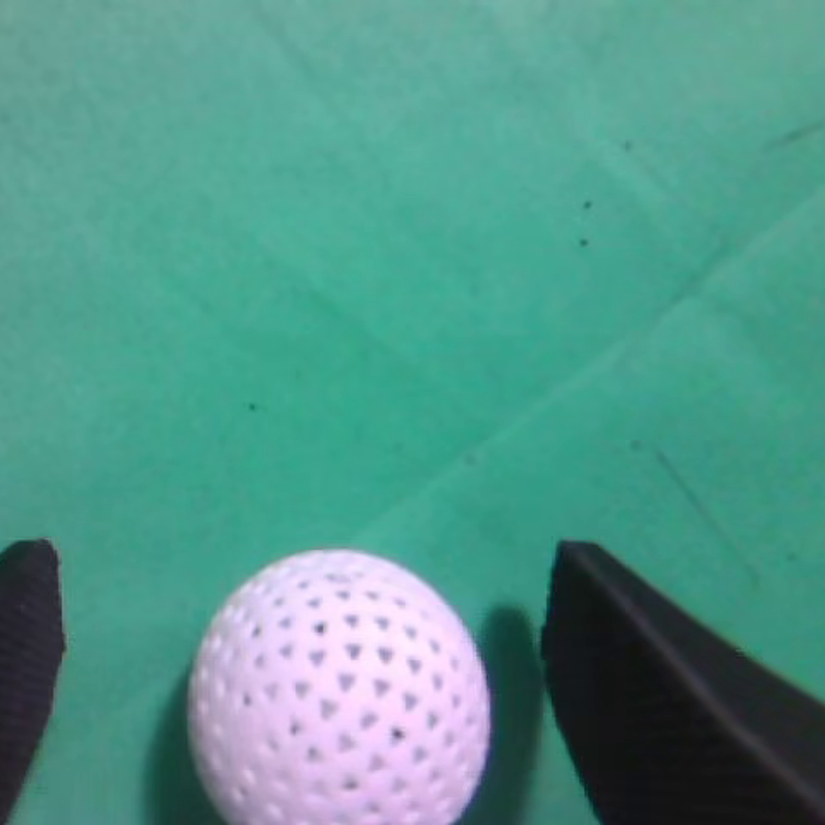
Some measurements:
what's the side-to-side gap from the fingers to the ball near 339,700
(Unit: mm) Roughly is fine. right: 3 mm
